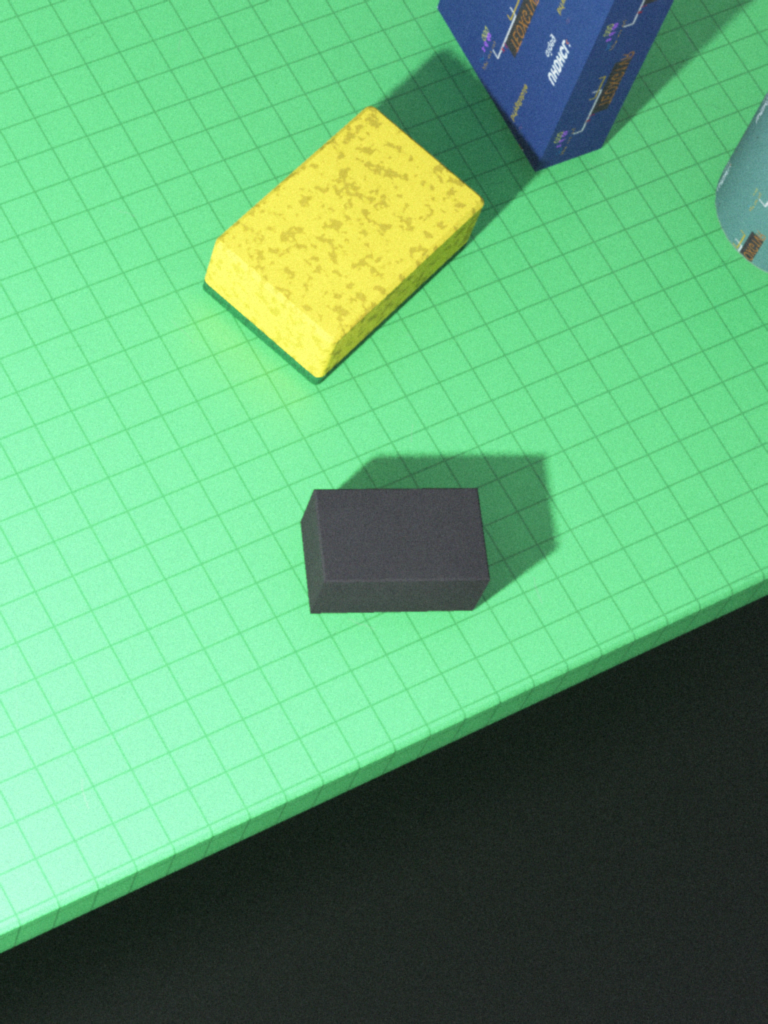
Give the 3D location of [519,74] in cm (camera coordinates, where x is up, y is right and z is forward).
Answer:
(19.5, 6.0, 132.7)

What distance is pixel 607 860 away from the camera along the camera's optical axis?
193.6 centimetres

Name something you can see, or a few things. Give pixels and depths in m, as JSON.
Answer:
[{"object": "box", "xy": [394, 550], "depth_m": 1.212}]

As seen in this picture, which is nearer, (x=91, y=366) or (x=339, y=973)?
(x=91, y=366)

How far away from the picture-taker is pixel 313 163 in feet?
4.192

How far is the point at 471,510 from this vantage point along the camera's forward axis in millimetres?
1228

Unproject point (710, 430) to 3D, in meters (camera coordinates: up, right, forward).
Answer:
(0.036, 0.143, 1.307)

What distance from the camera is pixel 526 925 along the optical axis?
6.249 feet

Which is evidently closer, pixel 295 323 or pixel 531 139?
pixel 295 323

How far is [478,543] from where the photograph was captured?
1222mm

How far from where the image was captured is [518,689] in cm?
123.3

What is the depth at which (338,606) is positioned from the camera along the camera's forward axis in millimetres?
1224

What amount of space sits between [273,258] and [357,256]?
1.43 inches

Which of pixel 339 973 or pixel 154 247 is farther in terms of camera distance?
pixel 339 973

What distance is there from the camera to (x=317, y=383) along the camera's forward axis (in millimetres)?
1274

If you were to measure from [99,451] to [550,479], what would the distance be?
0.636 ft

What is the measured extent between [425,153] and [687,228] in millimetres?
136

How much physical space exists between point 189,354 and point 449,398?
11.4 cm
